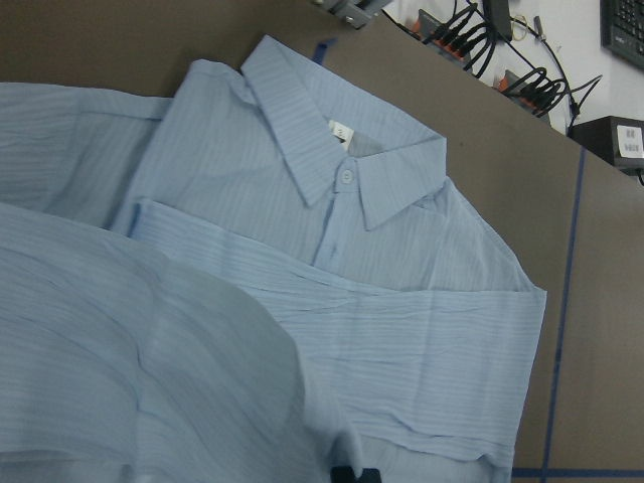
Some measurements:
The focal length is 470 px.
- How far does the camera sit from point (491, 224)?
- About 51.2 centimetres.
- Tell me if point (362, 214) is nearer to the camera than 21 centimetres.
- Nope.
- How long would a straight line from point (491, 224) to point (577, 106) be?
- About 41.0 centimetres.
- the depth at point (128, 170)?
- About 31.5 centimetres.
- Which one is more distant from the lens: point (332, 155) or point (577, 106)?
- Point (577, 106).
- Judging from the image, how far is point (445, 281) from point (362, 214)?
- About 11.8 centimetres.
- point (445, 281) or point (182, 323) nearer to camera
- Point (182, 323).
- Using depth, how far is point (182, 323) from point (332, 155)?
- About 22.2 centimetres.
